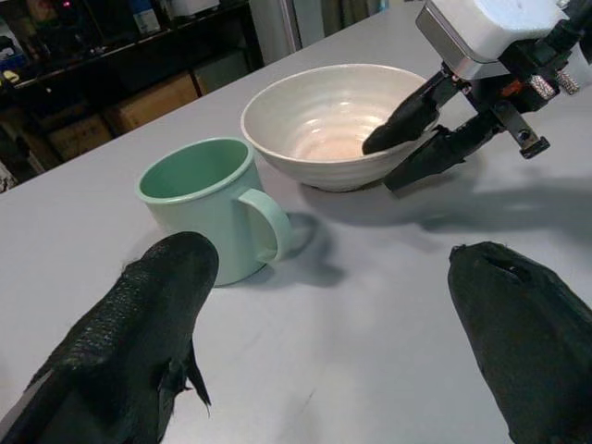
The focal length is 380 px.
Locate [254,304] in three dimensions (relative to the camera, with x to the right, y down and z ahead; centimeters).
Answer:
(-3.0, 5.6, 25.9)

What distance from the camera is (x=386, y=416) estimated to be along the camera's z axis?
0.604 ft

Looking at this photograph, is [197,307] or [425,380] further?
[425,380]

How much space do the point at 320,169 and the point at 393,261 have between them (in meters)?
0.084

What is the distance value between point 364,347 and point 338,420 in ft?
0.141

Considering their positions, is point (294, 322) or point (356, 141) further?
point (356, 141)

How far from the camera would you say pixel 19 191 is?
51.5 centimetres

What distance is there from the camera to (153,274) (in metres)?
0.074

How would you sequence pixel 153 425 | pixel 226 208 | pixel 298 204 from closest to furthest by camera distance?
pixel 153 425
pixel 226 208
pixel 298 204

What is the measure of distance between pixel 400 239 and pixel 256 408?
150mm

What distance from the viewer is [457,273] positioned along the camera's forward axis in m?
0.097

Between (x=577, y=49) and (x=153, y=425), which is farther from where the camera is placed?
(x=577, y=49)

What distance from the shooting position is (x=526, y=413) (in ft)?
0.228

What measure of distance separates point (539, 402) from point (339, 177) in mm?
231

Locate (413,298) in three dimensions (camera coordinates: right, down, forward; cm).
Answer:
(7.1, 4.7, 23.3)

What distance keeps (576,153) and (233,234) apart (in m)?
0.285

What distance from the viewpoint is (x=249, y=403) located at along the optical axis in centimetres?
20.6

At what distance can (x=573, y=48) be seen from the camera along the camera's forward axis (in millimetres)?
161

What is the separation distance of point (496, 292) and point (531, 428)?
25 millimetres

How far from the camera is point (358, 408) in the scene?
19.0 centimetres

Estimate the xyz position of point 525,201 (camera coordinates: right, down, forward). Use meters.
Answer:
(0.168, -0.016, 0.277)

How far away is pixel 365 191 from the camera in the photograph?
33.3 cm

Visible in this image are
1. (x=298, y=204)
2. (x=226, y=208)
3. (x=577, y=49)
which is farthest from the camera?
(x=298, y=204)
